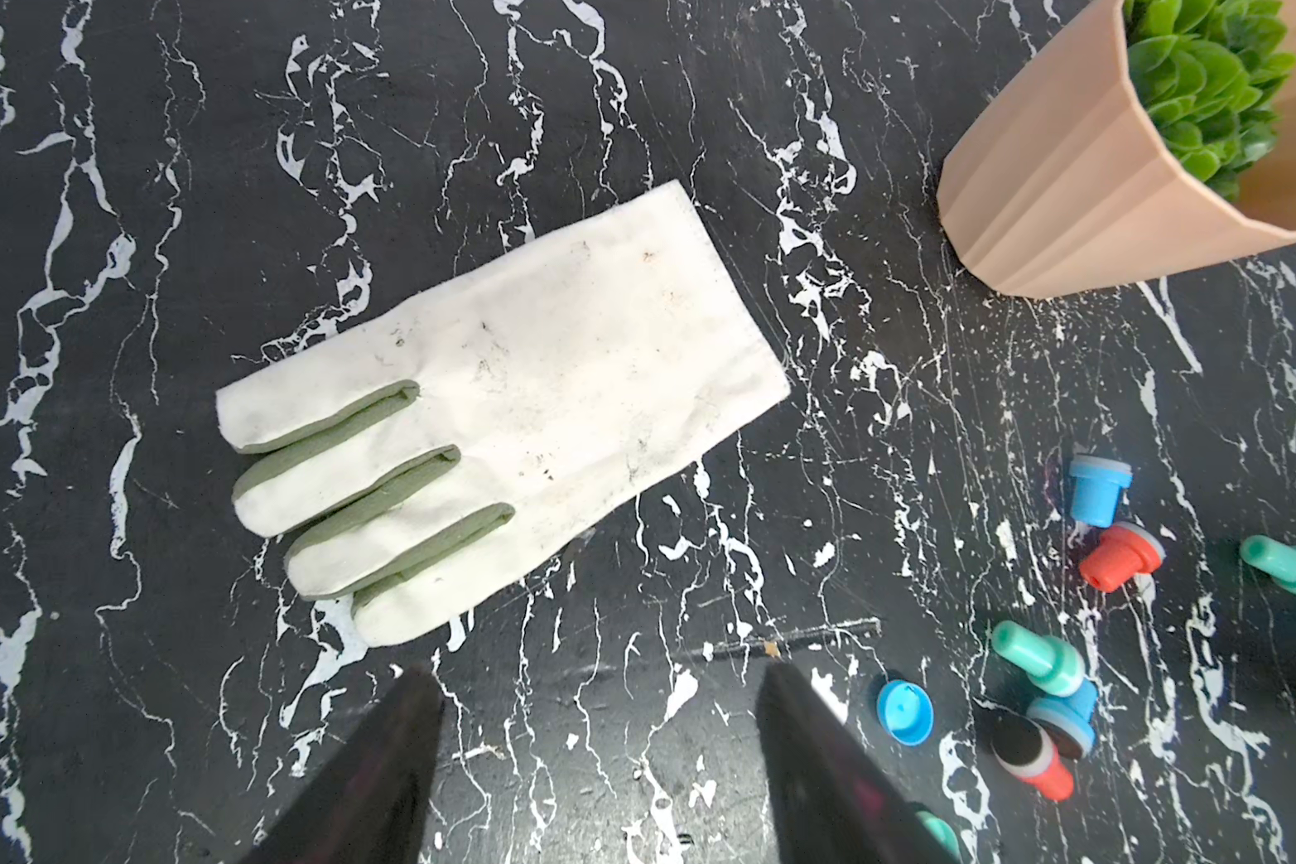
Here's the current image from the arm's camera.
Q1. If a scanner read this picture from top to bottom, which of the potted plant or the white glove would get scanned first?
A1. the potted plant

Q2. Where would you grab the potted plant, its left or right side, to pull it in toward the middle of the image?
A2. left

Q3. If the camera image is displayed rotated a half-turn, which side, right or left, would the white glove be on relative to the potted plant?
A3. right

